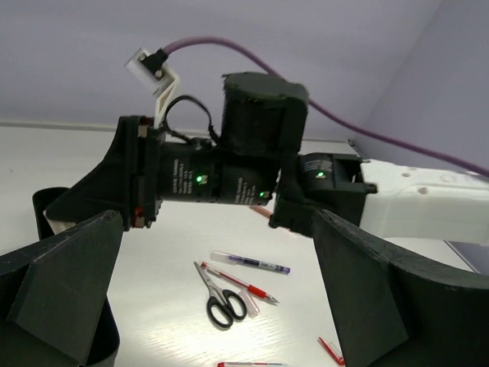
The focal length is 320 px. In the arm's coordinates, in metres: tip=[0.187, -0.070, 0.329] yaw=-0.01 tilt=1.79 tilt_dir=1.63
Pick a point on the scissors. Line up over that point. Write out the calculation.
Scissors: pixel (219, 297)
Spot straight below the gripper: below the image
Gap right in the image ≈ 0.087 m
Gap up in the image ≈ 0.170 m
Image right, in the arm's axes = (cos(yaw), sin(yaw)) = (cos(-0.01), sin(-0.01)) = (1.000, -0.010)
Image up, in the arm's axes = (-sin(yaw), cos(yaw)) = (0.010, 1.000)
Move = gap right × image right + gap up × image up = 0.087 × (1.000, -0.010) + 0.170 × (0.010, 1.000) = (0.089, 0.169) m
New position = tip + move = (0.187, -0.070) + (0.089, 0.169) = (0.276, 0.099) m
Distance to move = √(0.089² + 0.169²) = 0.191 m
Already lined up (within 0.02 m)? 0.191 ≥ 0.02, so no
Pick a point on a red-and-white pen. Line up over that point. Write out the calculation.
Red-and-white pen: pixel (221, 274)
Spot straight below the gripper: below the image
Gap right in the image ≈ 0.089 m
Gap up in the image ≈ 0.210 m
Image right, in the arm's axes = (cos(yaw), sin(yaw)) = (cos(-0.01), sin(-0.01)) = (1.000, -0.010)
Image up, in the arm's axes = (-sin(yaw), cos(yaw)) = (0.010, 1.000)
Move = gap right × image right + gap up × image up = 0.089 × (1.000, -0.010) + 0.210 × (0.010, 1.000) = (0.091, 0.209) m
New position = tip + move = (0.187, -0.070) + (0.091, 0.209) = (0.278, 0.139) m
Distance to move = √(0.091² + 0.209²) = 0.228 m
Already lined up (within 0.02 m)? 0.228 ≥ 0.02, so no
